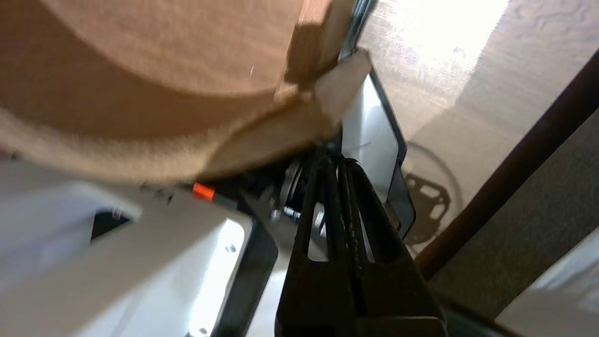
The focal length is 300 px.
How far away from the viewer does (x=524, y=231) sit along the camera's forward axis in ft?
1.53

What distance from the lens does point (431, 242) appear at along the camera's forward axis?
74.2 cm

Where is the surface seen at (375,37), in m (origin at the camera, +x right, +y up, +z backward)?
(0.150, 0.265, -0.597)

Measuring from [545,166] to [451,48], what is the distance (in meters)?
0.26

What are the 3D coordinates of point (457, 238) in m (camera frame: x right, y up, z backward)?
(0.377, -0.160, -0.716)

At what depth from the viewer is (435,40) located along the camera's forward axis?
56.5 cm

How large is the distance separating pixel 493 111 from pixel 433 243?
338 mm

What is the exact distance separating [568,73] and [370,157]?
0.40 m

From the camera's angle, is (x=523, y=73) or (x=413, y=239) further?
(x=413, y=239)

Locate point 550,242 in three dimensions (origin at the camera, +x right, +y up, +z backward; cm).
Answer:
(34.4, -9.8, -41.0)

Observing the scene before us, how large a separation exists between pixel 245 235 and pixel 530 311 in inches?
15.18

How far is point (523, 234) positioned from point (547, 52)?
1.057 feet

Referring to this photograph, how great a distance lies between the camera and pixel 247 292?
0.26m

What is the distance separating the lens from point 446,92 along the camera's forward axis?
59.4 centimetres

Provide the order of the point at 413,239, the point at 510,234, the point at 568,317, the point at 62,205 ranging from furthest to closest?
1. the point at 413,239
2. the point at 510,234
3. the point at 568,317
4. the point at 62,205

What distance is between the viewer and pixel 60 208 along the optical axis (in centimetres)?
21.1

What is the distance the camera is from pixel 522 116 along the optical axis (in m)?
0.57

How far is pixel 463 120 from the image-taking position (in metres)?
0.60

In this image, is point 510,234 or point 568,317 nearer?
point 568,317

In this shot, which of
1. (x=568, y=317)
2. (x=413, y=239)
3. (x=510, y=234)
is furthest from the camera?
(x=413, y=239)

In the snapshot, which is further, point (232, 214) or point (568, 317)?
point (568, 317)

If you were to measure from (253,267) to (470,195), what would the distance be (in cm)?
58.9

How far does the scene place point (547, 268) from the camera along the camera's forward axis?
1.287ft
